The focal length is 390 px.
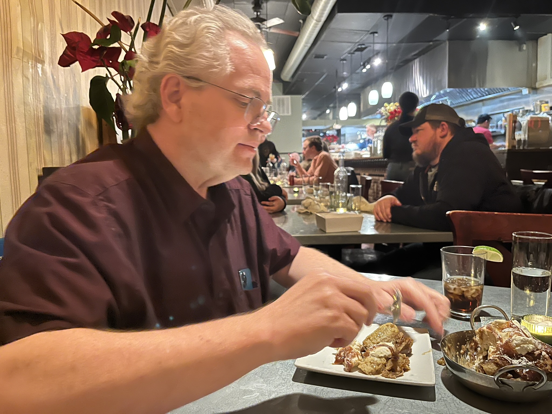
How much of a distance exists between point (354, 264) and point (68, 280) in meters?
2.03

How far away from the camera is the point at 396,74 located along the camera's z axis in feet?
29.0

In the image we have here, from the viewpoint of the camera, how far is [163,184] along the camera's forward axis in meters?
0.79

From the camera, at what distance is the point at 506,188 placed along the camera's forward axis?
2.18m

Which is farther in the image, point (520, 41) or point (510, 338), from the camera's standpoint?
point (520, 41)

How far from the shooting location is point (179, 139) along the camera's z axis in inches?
33.0

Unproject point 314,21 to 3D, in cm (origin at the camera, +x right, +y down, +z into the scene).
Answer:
(52, -246, 522)

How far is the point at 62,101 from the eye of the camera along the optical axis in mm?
1537

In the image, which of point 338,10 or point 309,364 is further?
point 338,10

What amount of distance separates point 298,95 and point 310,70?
1.93 meters

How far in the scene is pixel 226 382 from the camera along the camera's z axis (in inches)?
19.5

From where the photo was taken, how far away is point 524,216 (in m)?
1.36

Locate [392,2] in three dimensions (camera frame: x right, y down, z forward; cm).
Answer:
(149, -262, 504)

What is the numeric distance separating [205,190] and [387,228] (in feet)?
4.57

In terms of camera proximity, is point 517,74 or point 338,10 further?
point 517,74

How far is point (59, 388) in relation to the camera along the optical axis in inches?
17.0

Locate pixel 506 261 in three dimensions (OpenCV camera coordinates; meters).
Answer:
(0.91, 0.22, 1.56)

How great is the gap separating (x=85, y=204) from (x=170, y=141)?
0.92ft

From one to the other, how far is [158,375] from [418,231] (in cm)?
174

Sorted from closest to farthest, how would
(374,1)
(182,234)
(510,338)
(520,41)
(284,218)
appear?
(510,338) < (182,234) < (284,218) < (374,1) < (520,41)

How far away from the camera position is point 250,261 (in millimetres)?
1002

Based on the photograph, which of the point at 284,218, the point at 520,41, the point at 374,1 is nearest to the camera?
the point at 284,218

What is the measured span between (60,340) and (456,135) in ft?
7.69
